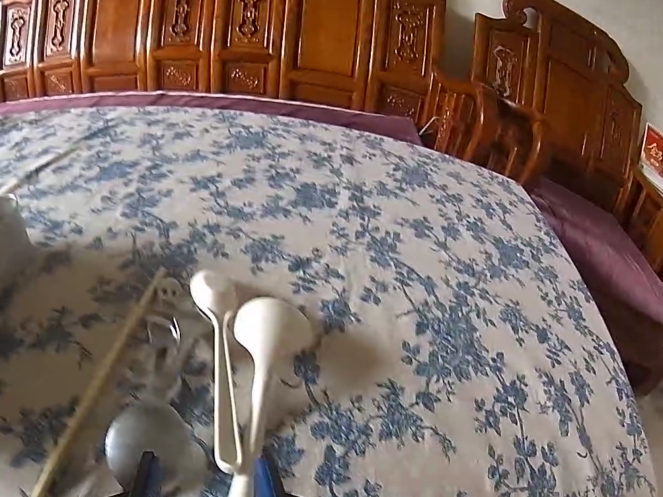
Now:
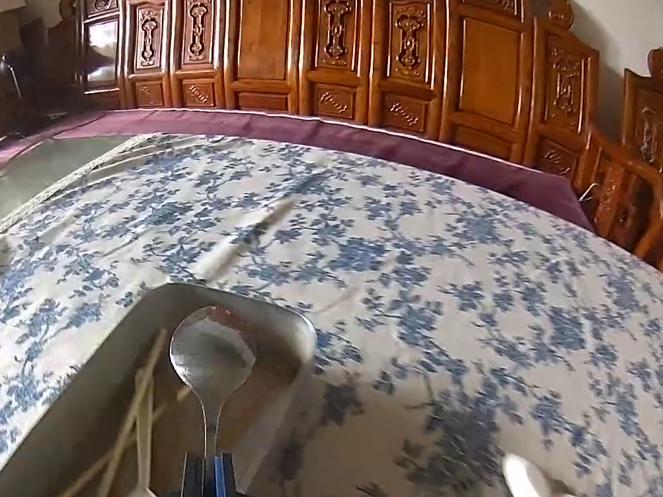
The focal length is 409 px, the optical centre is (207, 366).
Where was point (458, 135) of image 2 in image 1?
[298, 92]
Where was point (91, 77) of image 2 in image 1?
out of view
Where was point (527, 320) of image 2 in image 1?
[266, 192]
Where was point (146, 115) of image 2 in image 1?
[10, 107]
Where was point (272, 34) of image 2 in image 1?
[124, 20]
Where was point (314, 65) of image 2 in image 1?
[160, 44]
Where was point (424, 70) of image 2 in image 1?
[263, 36]
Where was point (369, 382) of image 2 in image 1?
[82, 245]
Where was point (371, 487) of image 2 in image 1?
[60, 308]
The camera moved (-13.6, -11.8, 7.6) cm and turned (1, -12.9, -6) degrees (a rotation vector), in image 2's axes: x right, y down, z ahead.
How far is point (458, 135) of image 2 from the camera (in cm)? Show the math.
Same point in image 1: (298, 92)
Lens distortion: too large to triangulate
Depth: about 86.1 cm
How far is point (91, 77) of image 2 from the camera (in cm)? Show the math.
Same point in image 1: out of view, so can't triangulate
Depth: about 137.5 cm
